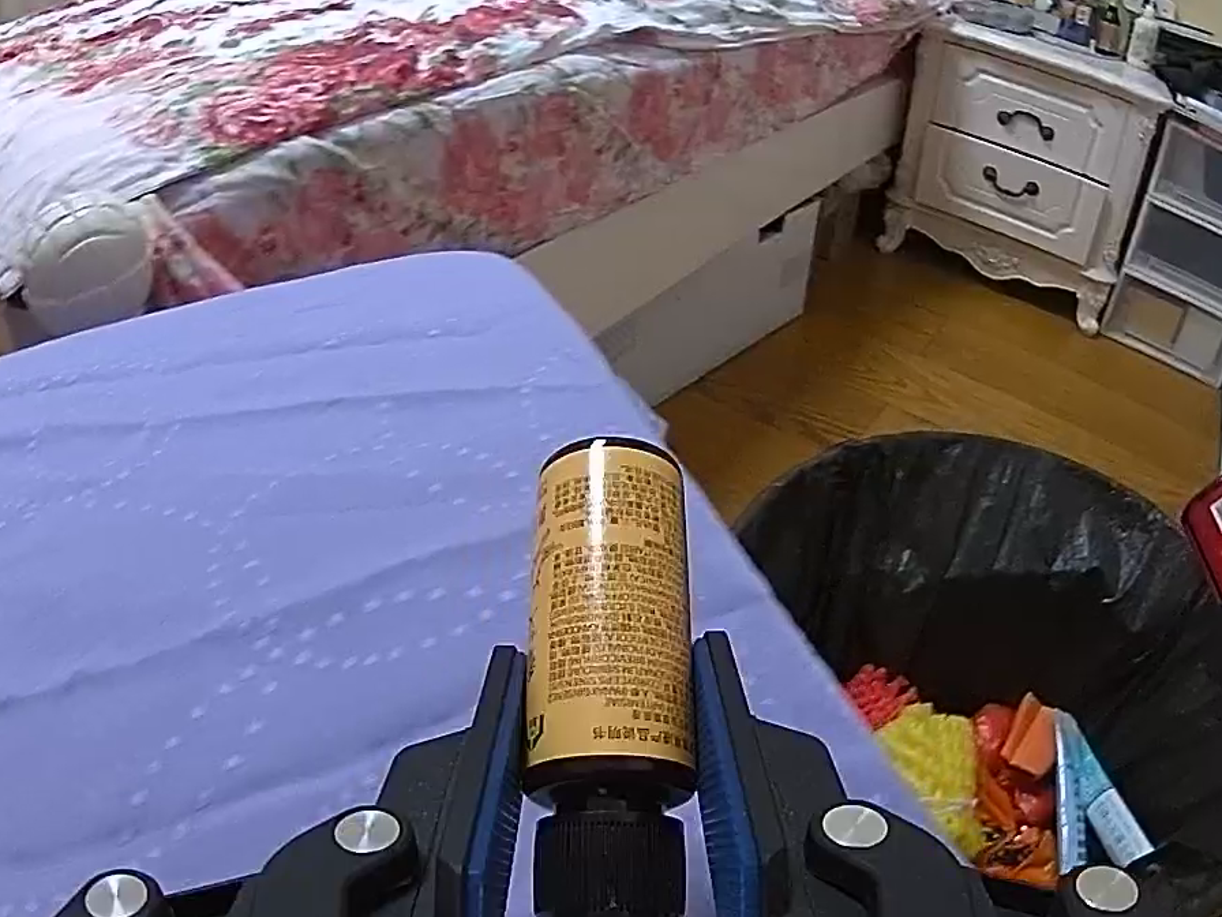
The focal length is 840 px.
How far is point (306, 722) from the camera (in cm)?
19.2
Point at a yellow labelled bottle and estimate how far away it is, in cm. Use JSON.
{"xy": [607, 621], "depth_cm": 10.8}
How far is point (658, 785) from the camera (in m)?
0.099
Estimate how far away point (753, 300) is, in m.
1.391
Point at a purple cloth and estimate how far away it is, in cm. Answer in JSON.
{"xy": [17, 628], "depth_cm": 20.5}
